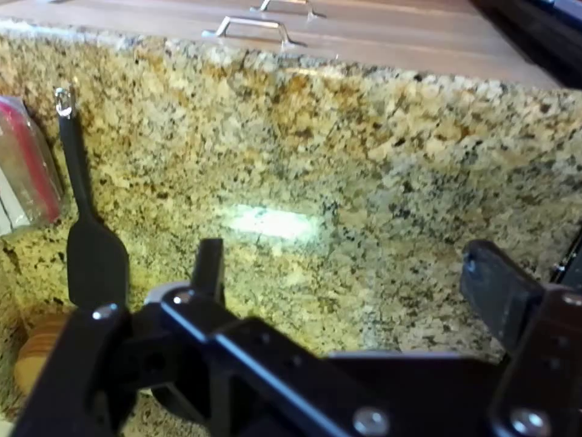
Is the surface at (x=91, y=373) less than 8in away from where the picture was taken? Yes.
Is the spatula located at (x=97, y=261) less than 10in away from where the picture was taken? No.
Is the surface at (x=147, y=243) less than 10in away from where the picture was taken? No.
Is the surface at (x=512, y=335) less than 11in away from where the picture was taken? Yes.
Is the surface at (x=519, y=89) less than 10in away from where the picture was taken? No.
